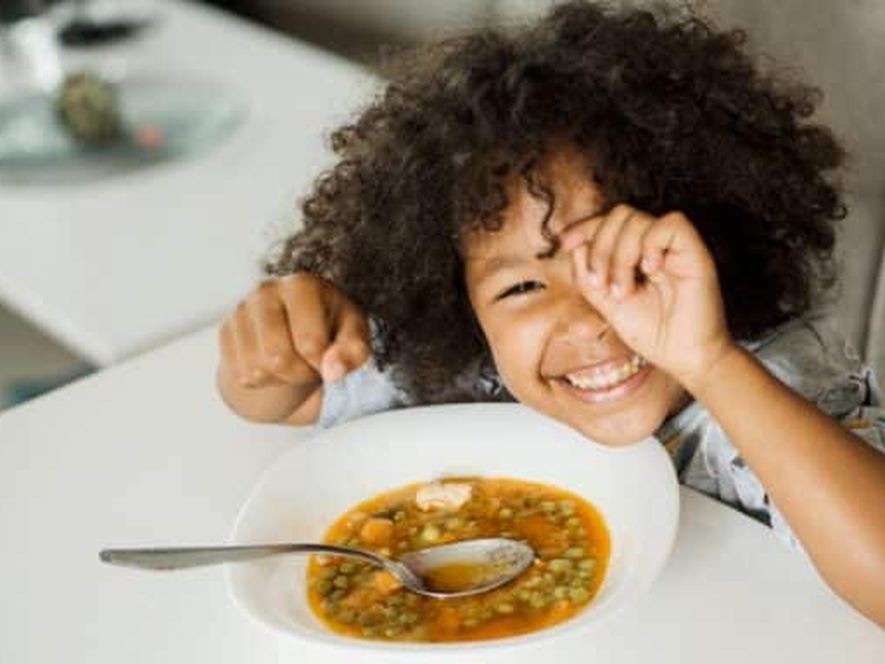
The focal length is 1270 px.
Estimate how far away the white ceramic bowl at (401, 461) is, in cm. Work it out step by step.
Edge pixels: (230, 529), (678, 526)
Actual span: about 32.3 cm
Span in pixels = sqrt((678 - 230)^2 + (529 - 526)^2) = 448 px
Distance = focal length * actual span / span in pixels = 1270 * 32.3 / 448 = 91.6 cm
